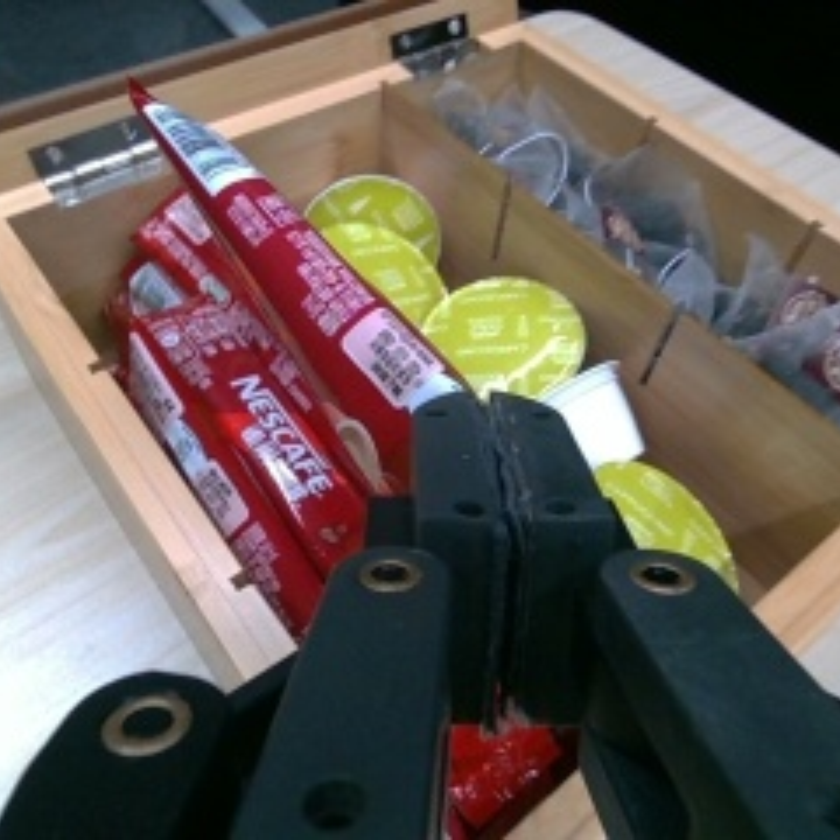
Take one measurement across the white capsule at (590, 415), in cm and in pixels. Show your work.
Actual size: about 2.7 cm
Endpoints: (577, 376), (608, 465)
Size in pixels = sqrt((608 - 577)^2 + (465 - 376)^2) = 94 px
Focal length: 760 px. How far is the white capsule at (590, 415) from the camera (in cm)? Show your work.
Distance from the camera = focal length * actual size / size in pixels = 760 * 2.7 / 94 = 21.8 cm
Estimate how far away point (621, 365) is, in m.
0.240
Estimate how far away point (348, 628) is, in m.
0.065
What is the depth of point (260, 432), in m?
0.183
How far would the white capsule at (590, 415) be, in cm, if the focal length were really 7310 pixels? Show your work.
Distance from the camera = focal length * actual size / size in pixels = 7310 * 2.7 / 94 = 210.0 cm
